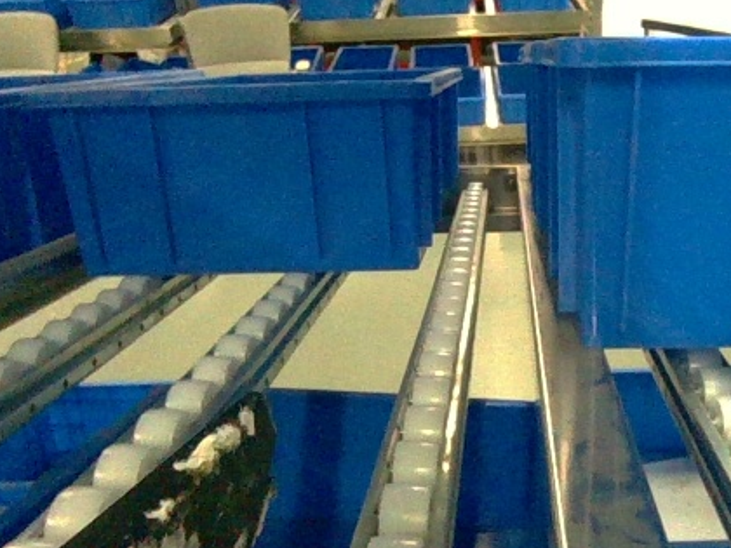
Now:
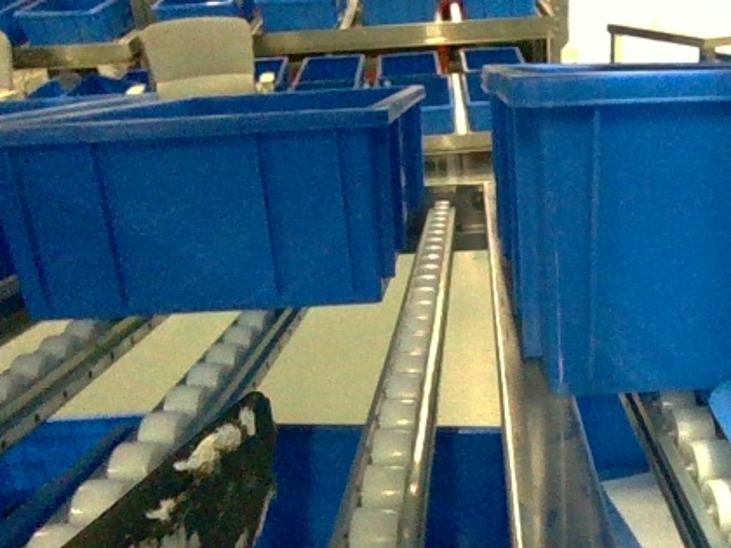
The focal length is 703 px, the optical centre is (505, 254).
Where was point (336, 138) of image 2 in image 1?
[381, 108]
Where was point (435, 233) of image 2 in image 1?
[469, 211]
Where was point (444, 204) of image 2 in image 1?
[477, 185]
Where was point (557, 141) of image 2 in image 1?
[599, 102]
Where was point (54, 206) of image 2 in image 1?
[113, 166]
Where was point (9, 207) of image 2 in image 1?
[71, 167]
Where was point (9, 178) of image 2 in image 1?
[72, 139]
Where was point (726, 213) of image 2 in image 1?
out of view
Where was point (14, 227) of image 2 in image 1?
[75, 185]
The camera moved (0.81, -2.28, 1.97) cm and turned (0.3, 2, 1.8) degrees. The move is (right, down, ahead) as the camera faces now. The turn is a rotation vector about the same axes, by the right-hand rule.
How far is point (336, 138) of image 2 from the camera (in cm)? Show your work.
In image 1: (381, 108)
Lens distortion: small
Corrected for the turn = (381, 108) rotated by (-0.3, -2, -1.8) degrees = (351, 115)
Parallax in y = 115 - 138 = -23 px
Pixels from centre = 115 - 254 = -139 px
Depth = (focal length * move down - pixels from centre * move ahead) / parallax = (703 * (-2.28) - (-139) * 1.97) / (-23) = (-1602.84 - (-273.83)) / (-23) = -1329.01 / (-23) = 57.8 cm
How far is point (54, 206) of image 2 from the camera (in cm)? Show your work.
In image 1: (113, 166)
Lens distortion: small
Corrected for the turn = (113, 166) rotated by (-0.3, -2, -1.8) degrees = (78, 181)
Parallax in y = 181 - 206 = -25 px
Pixels from centre = 181 - 254 = -73 px
Depth = (focal length * move down - pixels from centre * move ahead) / parallax = (703 * (-2.28) - (-73) * 1.97) / (-25) = (-1602.84 - (-143.81)) / (-25) = -1459.03 / (-25) = 58.4 cm
